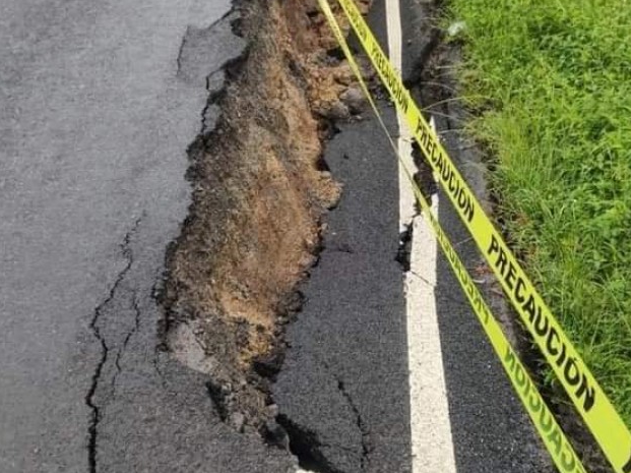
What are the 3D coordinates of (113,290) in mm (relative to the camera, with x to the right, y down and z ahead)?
(-884, 236, 3278)

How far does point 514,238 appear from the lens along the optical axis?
12.5 feet

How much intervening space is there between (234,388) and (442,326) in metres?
1.01

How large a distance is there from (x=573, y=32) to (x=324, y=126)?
174 cm

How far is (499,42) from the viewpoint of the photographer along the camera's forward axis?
504cm

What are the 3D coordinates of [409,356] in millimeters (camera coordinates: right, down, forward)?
(412, 523, 3217)

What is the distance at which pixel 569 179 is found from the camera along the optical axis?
3957 millimetres

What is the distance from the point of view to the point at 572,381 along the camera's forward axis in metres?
2.58

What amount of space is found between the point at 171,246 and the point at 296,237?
31.2 inches

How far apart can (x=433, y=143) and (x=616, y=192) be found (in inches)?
38.0

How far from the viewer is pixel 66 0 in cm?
548

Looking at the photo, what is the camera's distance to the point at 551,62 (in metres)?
4.78

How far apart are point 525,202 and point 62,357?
2.41m

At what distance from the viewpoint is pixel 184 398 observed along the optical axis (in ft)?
9.35

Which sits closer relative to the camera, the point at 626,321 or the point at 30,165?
the point at 626,321

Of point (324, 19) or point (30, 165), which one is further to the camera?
point (324, 19)

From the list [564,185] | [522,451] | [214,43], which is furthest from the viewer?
[214,43]

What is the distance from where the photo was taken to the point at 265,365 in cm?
320

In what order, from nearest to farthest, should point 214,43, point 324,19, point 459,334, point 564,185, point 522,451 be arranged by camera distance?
point 522,451, point 459,334, point 564,185, point 214,43, point 324,19

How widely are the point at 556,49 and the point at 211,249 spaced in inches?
107

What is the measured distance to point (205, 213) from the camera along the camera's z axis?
3707 mm

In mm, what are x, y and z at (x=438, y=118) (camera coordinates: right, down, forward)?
(807, -773, 4884)

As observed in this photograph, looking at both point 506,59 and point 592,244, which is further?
point 506,59
